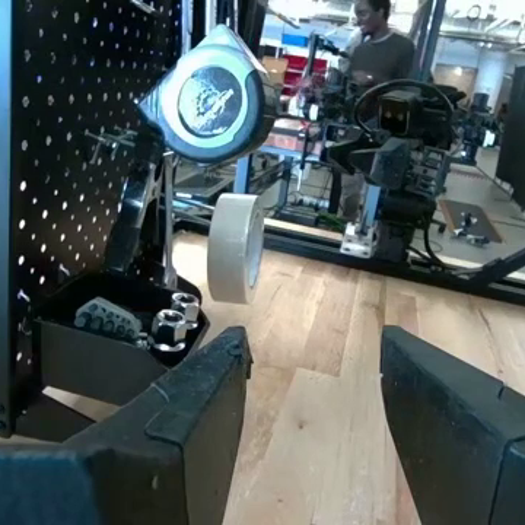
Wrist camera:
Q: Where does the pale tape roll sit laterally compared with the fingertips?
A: 49 millimetres left
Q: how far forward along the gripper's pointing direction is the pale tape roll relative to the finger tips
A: 331 millimetres
